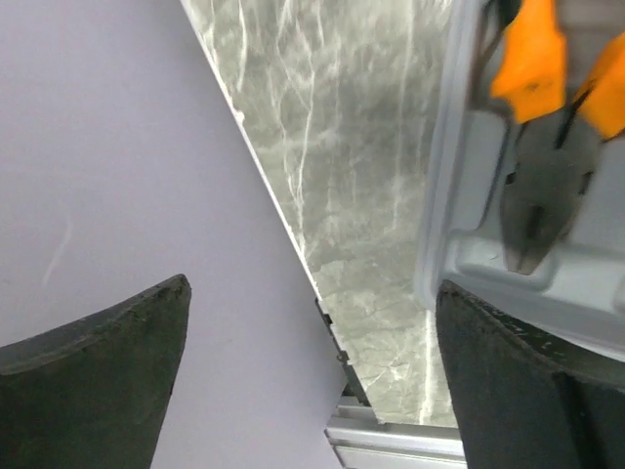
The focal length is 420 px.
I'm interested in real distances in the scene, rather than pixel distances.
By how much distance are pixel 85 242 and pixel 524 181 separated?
0.523ft

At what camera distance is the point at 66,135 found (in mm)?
163

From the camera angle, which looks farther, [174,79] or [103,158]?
[174,79]

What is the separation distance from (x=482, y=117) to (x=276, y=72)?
0.088 meters

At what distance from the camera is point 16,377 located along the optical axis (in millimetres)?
68

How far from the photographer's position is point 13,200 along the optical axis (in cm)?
14.5

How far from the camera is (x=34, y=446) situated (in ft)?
0.239

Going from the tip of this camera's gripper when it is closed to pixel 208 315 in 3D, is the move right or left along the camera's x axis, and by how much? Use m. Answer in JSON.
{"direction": "left", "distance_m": 0.050}

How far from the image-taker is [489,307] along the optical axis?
112mm

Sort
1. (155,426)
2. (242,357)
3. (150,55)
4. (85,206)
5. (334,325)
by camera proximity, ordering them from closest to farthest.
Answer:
(155,426)
(85,206)
(150,55)
(242,357)
(334,325)

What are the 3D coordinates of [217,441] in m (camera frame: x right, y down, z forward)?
(-0.044, 0.097, 0.198)

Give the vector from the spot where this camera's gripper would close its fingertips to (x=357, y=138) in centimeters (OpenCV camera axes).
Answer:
(1.9, -5.9, 2.9)

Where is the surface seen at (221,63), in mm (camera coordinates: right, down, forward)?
(-41, -77, 192)

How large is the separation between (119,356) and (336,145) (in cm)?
12.1

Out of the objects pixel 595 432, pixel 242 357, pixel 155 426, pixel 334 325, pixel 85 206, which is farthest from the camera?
pixel 334 325

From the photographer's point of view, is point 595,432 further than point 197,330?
No

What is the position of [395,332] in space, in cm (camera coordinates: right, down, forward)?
(4.4, 5.2, 22.1)

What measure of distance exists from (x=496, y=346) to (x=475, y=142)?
0.254 feet

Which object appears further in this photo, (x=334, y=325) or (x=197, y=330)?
(x=334, y=325)

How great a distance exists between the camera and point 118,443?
0.329 feet

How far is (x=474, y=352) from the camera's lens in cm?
10.7

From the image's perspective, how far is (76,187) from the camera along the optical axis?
16.3cm

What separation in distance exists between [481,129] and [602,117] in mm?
35

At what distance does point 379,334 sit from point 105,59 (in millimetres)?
184

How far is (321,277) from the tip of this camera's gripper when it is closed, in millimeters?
67

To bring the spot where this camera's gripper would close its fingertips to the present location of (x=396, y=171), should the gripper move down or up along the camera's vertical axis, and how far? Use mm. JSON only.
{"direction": "up", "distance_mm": 45}

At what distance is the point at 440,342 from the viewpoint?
14.0 centimetres
